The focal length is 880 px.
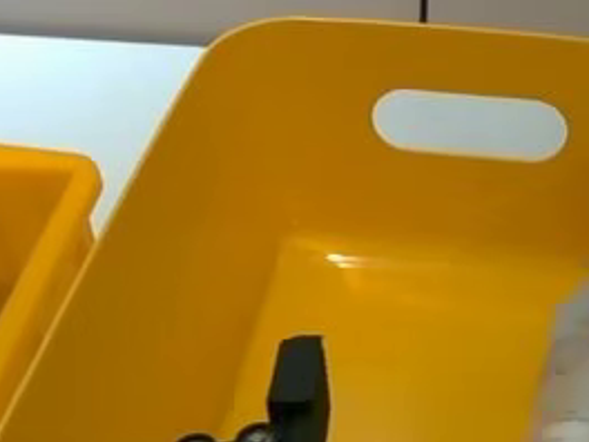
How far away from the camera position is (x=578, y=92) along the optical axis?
0.339 meters

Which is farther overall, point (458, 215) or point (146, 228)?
point (458, 215)

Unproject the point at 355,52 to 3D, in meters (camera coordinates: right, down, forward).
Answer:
(0.025, -0.067, 0.349)

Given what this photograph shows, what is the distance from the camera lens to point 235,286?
1.201 ft

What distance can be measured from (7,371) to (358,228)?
0.170 m

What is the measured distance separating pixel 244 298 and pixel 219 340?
0.029m

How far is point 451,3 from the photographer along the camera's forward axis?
1.655 feet

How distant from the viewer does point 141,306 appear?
28.8cm

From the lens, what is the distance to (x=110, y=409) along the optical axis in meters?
0.270

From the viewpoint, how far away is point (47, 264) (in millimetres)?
331

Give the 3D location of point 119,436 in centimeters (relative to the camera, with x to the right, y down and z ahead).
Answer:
(-5.1, 6.5, 27.5)

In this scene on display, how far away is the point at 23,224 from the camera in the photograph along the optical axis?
0.390 metres

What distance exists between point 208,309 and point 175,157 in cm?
6.3

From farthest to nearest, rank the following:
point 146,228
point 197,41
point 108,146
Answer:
point 197,41 → point 108,146 → point 146,228

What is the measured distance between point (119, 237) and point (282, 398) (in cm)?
12.0

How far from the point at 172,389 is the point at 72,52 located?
0.296 metres

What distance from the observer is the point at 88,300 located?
0.257 meters

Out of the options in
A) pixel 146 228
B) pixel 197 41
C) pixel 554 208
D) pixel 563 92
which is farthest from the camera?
pixel 197 41

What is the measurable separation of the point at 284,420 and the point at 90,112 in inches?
14.57

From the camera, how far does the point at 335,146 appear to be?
0.381 m

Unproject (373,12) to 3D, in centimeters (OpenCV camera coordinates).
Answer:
(4.8, -12.4, 52.1)

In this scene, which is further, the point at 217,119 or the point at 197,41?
the point at 197,41
